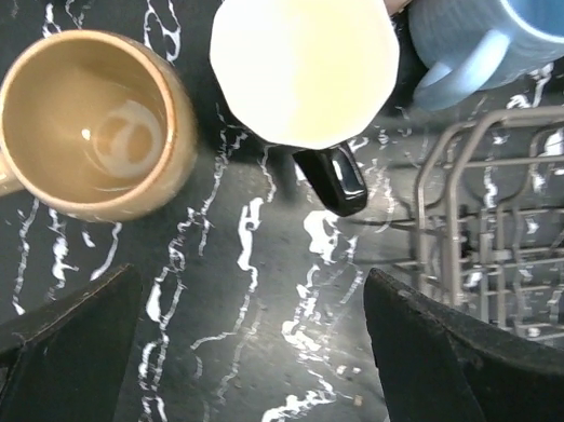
Operator: Would the tan cup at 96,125 have to move leftward in the picture to reach its centre? Answer in JSON.
Robot: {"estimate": "no"}
Operator: Of the two sideways gaps around the dish rack at 514,257, is the gap to the left border the larger one? Answer in JSON.
Robot: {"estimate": "yes"}
